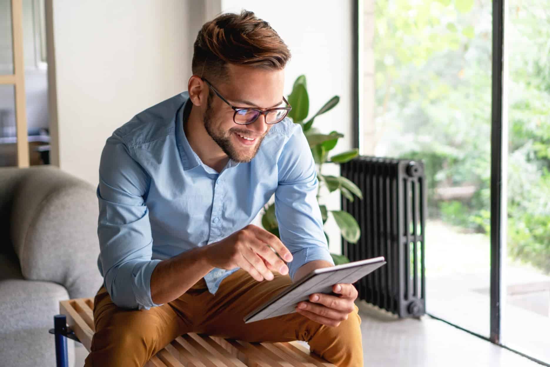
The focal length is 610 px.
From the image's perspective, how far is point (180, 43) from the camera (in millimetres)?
3596

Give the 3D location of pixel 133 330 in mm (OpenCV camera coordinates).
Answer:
(-319, 333, 1373)

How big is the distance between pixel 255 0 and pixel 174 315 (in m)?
2.09

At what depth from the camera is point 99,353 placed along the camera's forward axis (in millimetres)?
1348

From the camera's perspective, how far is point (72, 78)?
3.34 meters

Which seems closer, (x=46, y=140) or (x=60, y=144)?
(x=60, y=144)

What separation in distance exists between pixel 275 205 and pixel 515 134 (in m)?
1.39

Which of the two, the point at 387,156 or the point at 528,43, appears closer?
the point at 528,43

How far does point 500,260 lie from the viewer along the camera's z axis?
262 cm

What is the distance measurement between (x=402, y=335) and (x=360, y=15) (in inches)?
69.8

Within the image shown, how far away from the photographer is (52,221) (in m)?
2.26

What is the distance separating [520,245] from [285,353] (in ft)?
5.02

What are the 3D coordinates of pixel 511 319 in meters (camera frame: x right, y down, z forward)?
(1.05, 0.60, 2.69)

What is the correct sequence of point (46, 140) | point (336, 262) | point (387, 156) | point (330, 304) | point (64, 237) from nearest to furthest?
point (330, 304), point (64, 237), point (336, 262), point (387, 156), point (46, 140)

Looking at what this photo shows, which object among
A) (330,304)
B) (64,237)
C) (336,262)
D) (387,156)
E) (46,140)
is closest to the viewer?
(330,304)

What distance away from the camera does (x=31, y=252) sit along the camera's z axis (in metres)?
2.21

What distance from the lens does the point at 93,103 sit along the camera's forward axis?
3.39 metres

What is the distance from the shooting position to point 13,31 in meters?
3.30

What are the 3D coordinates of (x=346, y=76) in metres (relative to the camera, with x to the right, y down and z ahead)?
(0.41, -0.62, 3.48)

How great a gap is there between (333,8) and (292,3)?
10.0 inches

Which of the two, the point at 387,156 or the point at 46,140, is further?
the point at 46,140

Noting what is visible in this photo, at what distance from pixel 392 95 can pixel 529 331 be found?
1492mm

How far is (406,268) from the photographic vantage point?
2867 mm
